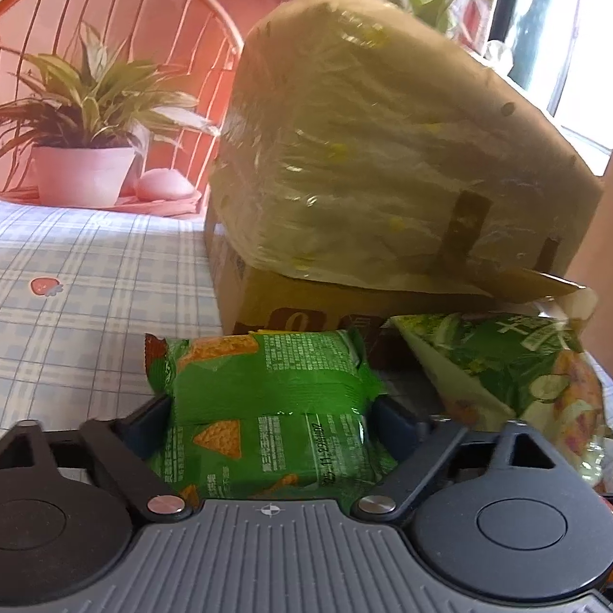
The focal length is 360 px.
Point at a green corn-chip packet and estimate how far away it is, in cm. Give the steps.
Pixel: (273, 374)
Endpoints: (168, 425), (368, 416)
Size in pixels = sqrt((368 - 168)**2 + (425 - 416)**2) = 200 px
True size ~ 7.5 cm
Depth = focal length * true size / size in pixels = 360 * 7.5 / 200 = 13.5 cm
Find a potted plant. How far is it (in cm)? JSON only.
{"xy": [82, 173], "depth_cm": 39.1}
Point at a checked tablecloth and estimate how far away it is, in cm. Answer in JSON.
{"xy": [15, 302], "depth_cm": 21.8}
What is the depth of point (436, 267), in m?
0.20
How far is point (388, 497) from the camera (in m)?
0.06
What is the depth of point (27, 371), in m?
0.18
